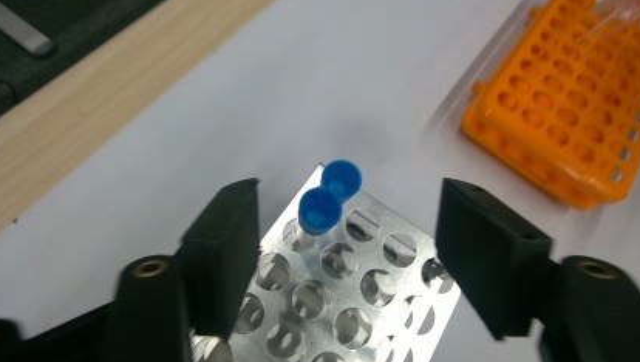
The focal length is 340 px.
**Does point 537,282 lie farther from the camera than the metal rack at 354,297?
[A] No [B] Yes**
A

